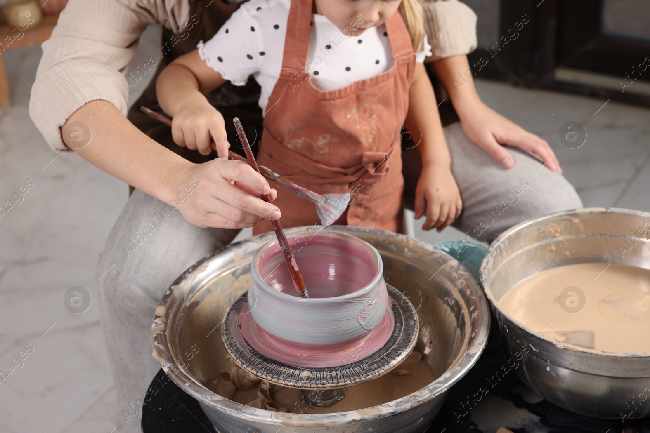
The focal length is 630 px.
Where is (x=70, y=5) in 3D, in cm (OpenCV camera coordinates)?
(-41, -34, 103)

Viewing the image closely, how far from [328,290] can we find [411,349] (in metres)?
0.16

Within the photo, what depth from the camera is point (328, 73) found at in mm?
1045

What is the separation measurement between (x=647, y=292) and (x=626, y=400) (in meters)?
0.25

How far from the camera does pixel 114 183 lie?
7.67 ft

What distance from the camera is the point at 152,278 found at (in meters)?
1.06

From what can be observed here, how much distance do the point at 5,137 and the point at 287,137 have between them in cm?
197

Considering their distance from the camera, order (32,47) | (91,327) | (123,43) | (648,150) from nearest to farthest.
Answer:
1. (123,43)
2. (91,327)
3. (648,150)
4. (32,47)

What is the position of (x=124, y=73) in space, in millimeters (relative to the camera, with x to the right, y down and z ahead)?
(-346, -247, 1089)

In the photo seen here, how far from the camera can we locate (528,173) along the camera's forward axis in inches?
45.7

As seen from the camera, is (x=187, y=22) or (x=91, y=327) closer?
(x=187, y=22)

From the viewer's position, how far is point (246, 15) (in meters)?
1.03

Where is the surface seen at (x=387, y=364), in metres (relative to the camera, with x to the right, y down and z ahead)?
(0.08, 0.18, 0.77)

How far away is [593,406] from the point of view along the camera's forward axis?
766 millimetres

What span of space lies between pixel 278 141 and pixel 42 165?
1.65m

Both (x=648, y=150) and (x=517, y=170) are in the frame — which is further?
(x=648, y=150)

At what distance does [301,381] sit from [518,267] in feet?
1.32

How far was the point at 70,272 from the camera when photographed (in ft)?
6.17

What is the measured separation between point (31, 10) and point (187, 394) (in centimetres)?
249

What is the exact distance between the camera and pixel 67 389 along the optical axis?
1.51 meters

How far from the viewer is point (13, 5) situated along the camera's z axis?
9.00 feet

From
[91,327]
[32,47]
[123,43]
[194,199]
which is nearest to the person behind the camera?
[194,199]

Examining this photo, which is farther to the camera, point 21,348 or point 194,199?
point 21,348
